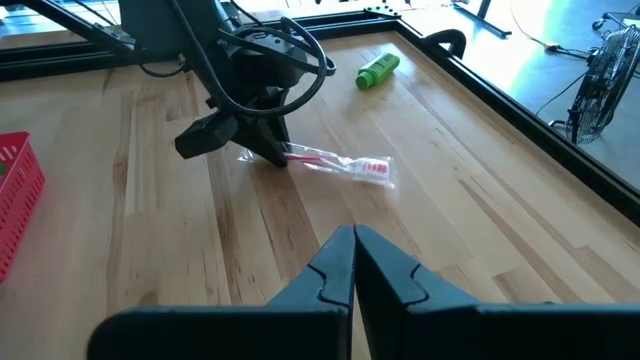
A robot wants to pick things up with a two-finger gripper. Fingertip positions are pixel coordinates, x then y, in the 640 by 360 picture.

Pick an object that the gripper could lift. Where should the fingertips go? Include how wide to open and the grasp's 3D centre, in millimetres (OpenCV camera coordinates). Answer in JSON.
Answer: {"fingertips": [[355, 71], [394, 86]], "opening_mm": 74, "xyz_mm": [76, -160, 516]}

